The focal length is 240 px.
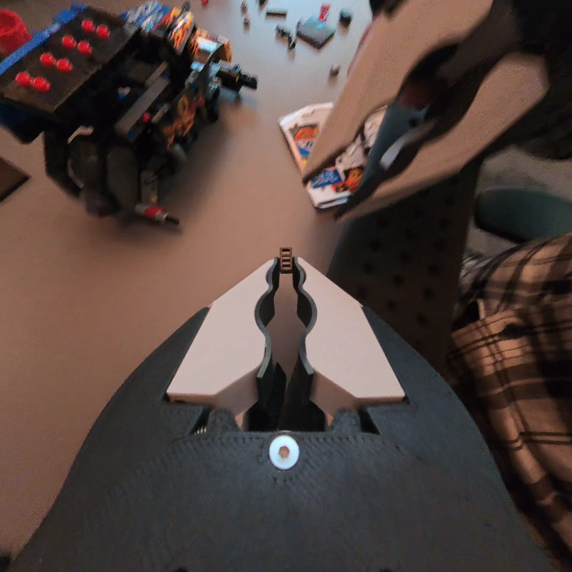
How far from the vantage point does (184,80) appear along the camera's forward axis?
0.528 ft

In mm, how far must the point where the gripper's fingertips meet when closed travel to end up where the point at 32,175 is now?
221

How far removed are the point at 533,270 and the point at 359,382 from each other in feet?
0.784

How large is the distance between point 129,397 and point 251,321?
0.041 meters

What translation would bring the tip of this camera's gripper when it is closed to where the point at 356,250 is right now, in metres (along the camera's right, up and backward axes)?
(0.053, 0.012, -0.031)

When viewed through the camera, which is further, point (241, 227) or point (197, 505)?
point (241, 227)

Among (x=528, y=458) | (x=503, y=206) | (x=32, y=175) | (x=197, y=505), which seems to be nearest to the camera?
(x=197, y=505)

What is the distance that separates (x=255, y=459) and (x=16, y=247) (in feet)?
0.790

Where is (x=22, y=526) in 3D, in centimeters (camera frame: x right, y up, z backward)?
(-15.1, -13.8, -13.8)

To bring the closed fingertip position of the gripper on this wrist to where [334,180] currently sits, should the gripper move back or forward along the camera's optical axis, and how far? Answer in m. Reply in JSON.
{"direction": "forward", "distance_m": 0.067}

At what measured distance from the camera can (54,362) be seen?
0.161 meters

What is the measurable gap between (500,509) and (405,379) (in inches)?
1.11

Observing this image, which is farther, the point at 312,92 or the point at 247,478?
the point at 312,92

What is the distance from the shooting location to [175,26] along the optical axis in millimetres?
162

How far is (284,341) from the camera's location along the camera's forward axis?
0.179m

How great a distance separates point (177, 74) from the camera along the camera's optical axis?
158 mm

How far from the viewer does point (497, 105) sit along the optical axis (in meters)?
0.106

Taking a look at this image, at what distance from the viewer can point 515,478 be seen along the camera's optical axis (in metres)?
0.174

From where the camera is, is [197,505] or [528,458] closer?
[197,505]

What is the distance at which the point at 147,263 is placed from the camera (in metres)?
0.184

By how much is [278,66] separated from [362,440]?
0.328m

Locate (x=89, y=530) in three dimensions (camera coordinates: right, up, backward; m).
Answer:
(-0.033, -0.040, -0.040)

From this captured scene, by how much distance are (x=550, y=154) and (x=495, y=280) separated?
13.5 cm

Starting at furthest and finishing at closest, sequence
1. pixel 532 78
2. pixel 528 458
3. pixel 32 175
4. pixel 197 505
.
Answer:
pixel 32 175 → pixel 528 458 → pixel 532 78 → pixel 197 505

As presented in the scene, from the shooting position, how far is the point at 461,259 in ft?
0.620

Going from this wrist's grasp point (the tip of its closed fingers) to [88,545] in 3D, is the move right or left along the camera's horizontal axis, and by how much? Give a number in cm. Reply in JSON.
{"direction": "left", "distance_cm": 3.2}

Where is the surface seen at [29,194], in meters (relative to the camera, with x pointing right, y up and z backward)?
(-0.201, 0.072, -0.189)
